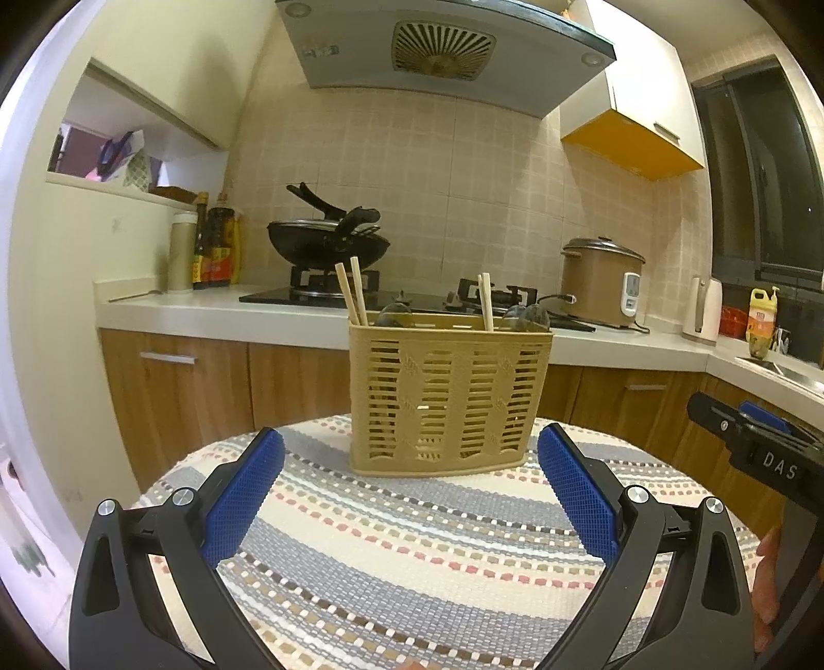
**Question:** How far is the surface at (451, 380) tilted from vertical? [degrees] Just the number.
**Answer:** 0

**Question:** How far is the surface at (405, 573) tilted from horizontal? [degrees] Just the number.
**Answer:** 0

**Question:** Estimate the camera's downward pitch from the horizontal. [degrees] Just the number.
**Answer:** 14

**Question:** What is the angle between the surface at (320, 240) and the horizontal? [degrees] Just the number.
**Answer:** 54

